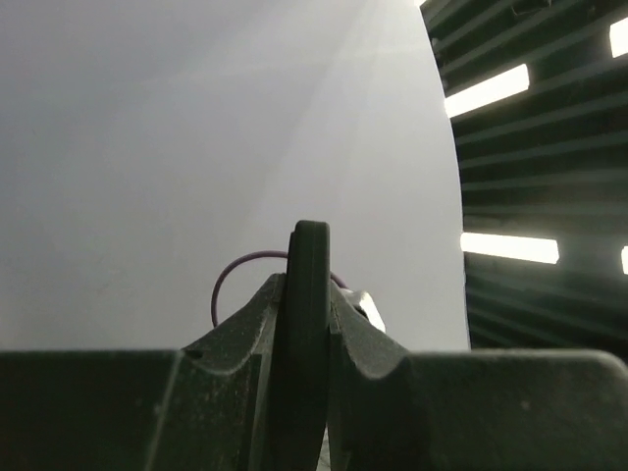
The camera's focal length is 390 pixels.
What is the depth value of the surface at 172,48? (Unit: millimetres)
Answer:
716mm.
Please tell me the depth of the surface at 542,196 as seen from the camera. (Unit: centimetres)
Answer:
268.1cm.
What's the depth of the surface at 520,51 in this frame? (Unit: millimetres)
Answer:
2794mm.
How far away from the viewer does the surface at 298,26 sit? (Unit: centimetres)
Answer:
76.3cm.
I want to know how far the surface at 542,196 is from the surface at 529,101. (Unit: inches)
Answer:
27.3in.
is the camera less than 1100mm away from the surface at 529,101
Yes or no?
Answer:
No.
